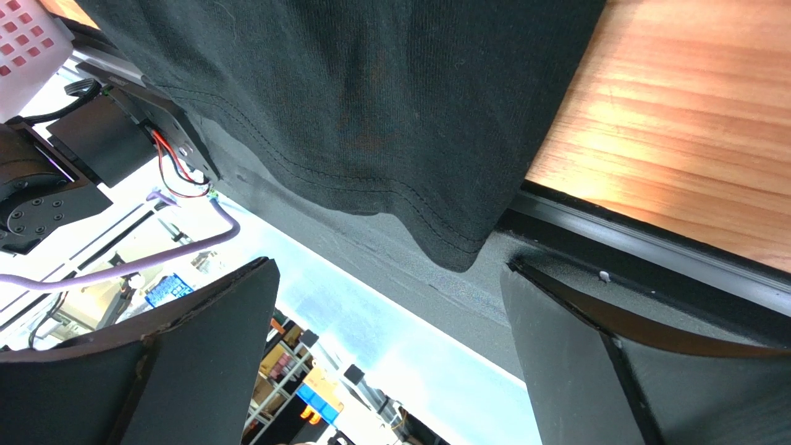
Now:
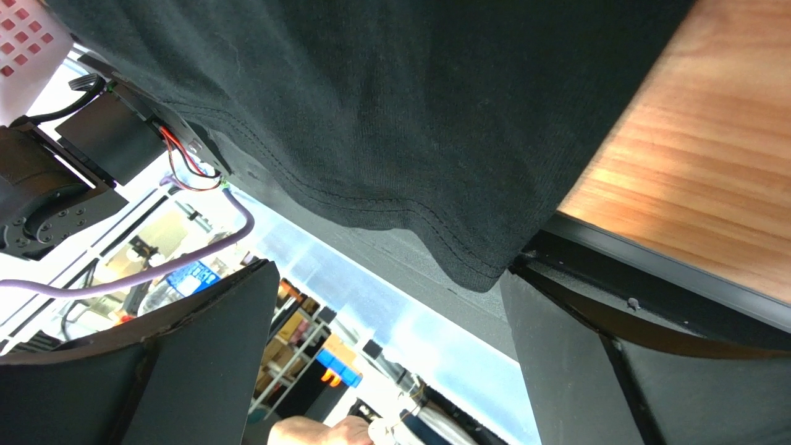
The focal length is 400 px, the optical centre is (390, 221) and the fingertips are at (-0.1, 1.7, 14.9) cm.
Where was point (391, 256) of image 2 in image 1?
[375, 254]
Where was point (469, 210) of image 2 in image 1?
[447, 181]
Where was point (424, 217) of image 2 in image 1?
[405, 197]
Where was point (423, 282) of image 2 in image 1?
[405, 281]
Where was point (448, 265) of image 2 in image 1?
[428, 243]
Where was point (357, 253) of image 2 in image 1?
[341, 257]
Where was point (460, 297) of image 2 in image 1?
[442, 294]
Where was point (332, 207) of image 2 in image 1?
[317, 186]
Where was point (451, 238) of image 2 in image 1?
[431, 214]
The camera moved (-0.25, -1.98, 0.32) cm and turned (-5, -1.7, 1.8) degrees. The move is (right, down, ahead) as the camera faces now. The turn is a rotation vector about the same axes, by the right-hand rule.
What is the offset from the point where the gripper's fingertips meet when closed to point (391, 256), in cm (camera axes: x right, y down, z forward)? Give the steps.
Match in image 1: (375, 254)
Lens distortion: small
With the camera's turn undone = (375, 254) rotated by (5, 1.7, -1.8) degrees = (387, 219)
Shift in y = 219 - 256 = -37 px
Pixels from centre = 219 - 221 = -2 px
Depth = (focal length * move down - pixels from centre * move ahead) / shift = (400 * (-1.98) - (-2) * 0.32) / (-37) = (-792 - (-0.64)) / (-37) = -791.36 / (-37) = 21.4 cm
Right of the camera = (x - centre x) * depth / focal length = (391 - 390) * 21.4 / 400 = 0.1 cm
Down from the camera = (y - centre y) * depth / focal length = (256 - 221) * 21.4 / 400 = 1.9 cm
Offset = (right, down, depth) - fingertips = (0.1, 1.9, 21.4) - (-0.1, 1.7, 14.9) = (0.2, 0.2, 6.5) cm
Between the fingers? no
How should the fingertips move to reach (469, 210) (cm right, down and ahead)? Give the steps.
Match in image 1: (447, 181)
Lens distortion: small
With the camera's turn undone = (447, 181) rotated by (5, 1.7, -1.8) degrees = (458, 143)
Shift in y = 143 - 210 = -67 px
Pixels from centre = 143 - 221 = -78 px
Depth = (focal length * move down - pixels from centre * move ahead) / shift = (400 * (-1.98) - (-78) * 0.32) / (-67) = (-792 - (-24.96)) / (-67) = -767.04 / (-67) = 11.4 cm
Right of the camera = (x - centre x) * depth / focal length = (469 - 390) * 11.4 / 400 = 2.3 cm
Down from the camera = (y - centre y) * depth / focal length = (210 - 221) * 11.4 / 400 = -0.3 cm
Offset = (right, down, depth) - fingertips = (2.3, -0.3, 11.4) - (-0.1, 1.7, 14.9) = (2.4, -2.0, -3.5) cm
Between the fingers? no
